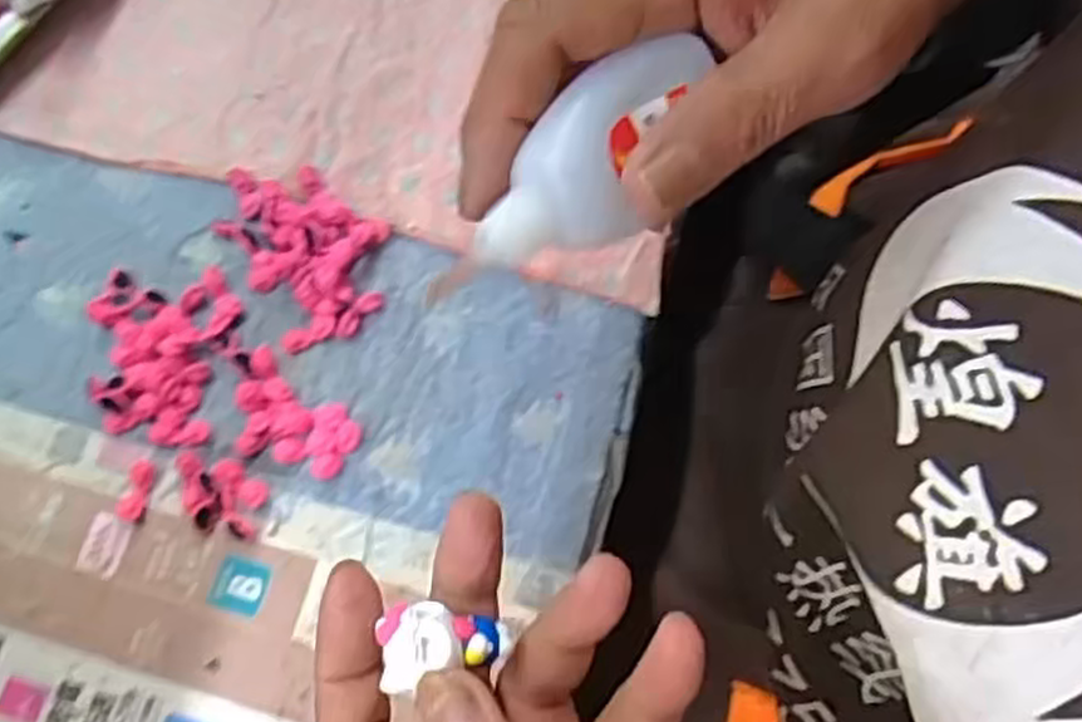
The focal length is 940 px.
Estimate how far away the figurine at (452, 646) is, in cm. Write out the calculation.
Opposite edges: (377, 643), (512, 643)
Physical size ≈ 3.5 cm
Apparent size = 512 - 377 = 135 px
Distance = focal length · physical size / apparent size = 940 · 3.5 / 135 = 24.4 cm
